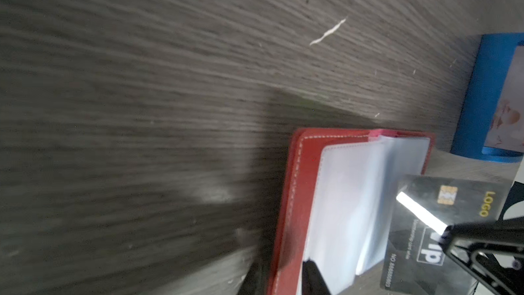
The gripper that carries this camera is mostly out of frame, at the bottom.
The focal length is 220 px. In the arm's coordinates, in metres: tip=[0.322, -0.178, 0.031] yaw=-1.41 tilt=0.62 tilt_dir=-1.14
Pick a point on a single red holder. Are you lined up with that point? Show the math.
Single red holder: pixel (303, 207)
Where the gripper would land if lowered vertically: (254, 250)
Gap right in the image ≈ 0.021 m
Gap up in the image ≈ 0.021 m
Image right, in the arm's axes = (cos(yaw), sin(yaw)) = (cos(-1.41), sin(-1.41)) = (0.160, -0.987)
Image up, in the arm's axes = (-sin(yaw), cos(yaw)) = (0.987, 0.160)
Move = gap right × image right + gap up × image up = 0.021 × (0.160, -0.987) + 0.021 × (0.987, 0.160) = (0.024, -0.017) m
Target = tip + move = (0.322, -0.178) + (0.024, -0.017) = (0.346, -0.195) m
Length of the move = √(0.024² + (-0.017)²) = 0.029 m
Lined up (within 0.02 m)? 0.029 ≥ 0.02, so no
